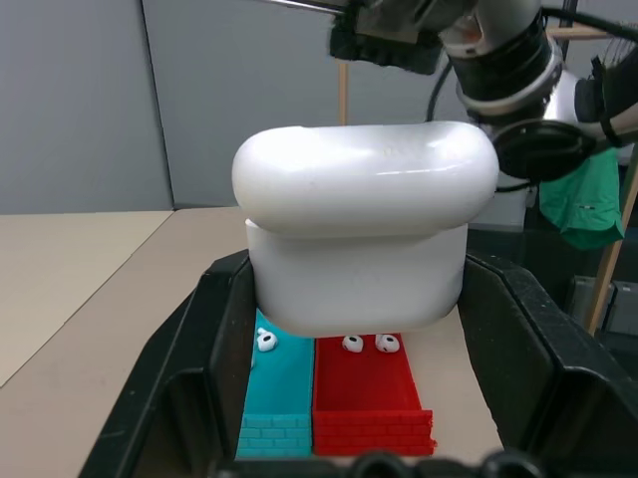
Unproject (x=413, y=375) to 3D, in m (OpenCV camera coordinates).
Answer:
(0.070, 0.101, 0.291)

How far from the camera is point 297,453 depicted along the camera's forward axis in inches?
9.41

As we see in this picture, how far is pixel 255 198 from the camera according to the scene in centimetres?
7.5

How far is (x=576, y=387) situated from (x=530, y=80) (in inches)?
10.38

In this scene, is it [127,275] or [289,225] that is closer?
[289,225]

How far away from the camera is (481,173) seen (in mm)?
73

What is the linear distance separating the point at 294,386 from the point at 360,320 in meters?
0.217

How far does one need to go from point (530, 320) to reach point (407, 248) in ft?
0.092

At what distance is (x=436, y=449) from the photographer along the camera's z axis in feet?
0.755

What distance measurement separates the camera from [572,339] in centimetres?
6.1

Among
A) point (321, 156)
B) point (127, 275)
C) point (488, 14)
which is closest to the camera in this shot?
point (321, 156)

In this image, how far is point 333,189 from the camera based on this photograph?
72 millimetres

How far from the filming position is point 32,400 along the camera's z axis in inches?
11.71

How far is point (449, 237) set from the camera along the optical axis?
0.084 metres

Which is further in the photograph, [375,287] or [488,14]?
[488,14]

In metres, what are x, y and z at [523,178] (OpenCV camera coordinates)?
(0.170, -0.052, 0.323)

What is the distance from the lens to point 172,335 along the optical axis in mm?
65

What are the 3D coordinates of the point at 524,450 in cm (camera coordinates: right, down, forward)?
(3.5, 3.6, 6.5)

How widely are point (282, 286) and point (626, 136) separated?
0.306m

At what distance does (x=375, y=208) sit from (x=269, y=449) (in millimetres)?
219

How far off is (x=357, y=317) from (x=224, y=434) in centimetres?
3.8

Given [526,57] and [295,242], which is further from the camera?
[526,57]

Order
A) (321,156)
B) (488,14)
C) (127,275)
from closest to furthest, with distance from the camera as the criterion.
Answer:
1. (321,156)
2. (488,14)
3. (127,275)
